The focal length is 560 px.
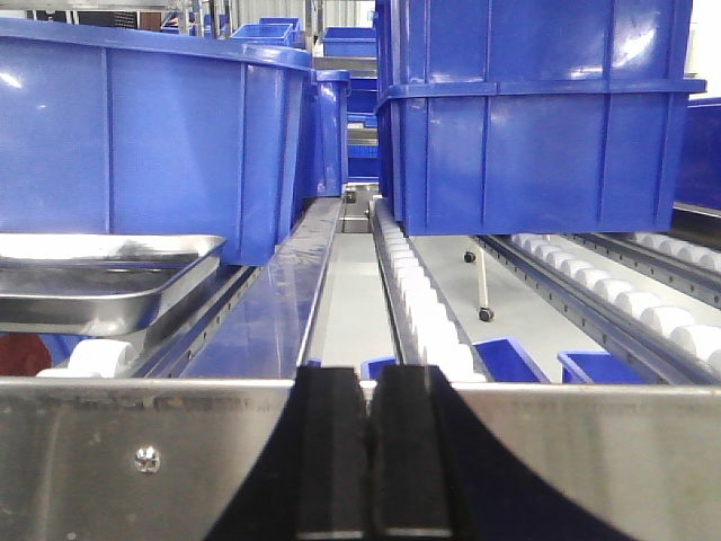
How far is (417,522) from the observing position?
2.83 inches

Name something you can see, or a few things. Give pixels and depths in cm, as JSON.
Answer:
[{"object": "tray", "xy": [103, 283], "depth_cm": 39.0}]

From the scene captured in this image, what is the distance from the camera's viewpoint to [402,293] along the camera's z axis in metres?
0.422

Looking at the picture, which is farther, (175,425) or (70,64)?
(70,64)

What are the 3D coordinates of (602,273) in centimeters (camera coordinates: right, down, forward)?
(19.8, 1.8, 45.9)

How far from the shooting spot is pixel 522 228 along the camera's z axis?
660 mm

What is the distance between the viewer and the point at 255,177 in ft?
1.486

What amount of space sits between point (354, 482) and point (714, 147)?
0.905 metres

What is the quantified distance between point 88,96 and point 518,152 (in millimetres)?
440

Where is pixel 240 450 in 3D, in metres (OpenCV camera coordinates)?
(-0.041, 0.068, 0.192)

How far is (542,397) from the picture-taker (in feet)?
0.631

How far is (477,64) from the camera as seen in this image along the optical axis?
1.999 feet

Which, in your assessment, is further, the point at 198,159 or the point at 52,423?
the point at 198,159

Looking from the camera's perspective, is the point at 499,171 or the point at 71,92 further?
the point at 499,171

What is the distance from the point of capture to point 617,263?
694mm

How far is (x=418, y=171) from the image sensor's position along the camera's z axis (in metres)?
0.646

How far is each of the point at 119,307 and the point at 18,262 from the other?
0.188 meters

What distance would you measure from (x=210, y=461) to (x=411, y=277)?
0.933 ft
